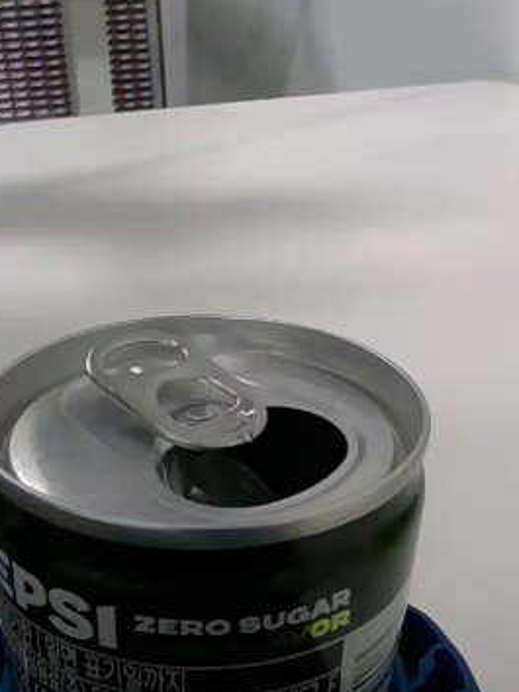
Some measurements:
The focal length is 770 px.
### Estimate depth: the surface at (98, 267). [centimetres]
I'd say 48.2 cm.

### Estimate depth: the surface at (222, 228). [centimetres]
I'd say 53.7 cm.

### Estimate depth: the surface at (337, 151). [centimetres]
I'd say 69.6 cm.

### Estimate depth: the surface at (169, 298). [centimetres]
I'd say 44.5 cm.

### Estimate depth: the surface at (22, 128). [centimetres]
I'd say 78.8 cm.

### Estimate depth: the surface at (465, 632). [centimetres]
I'd say 24.2 cm.

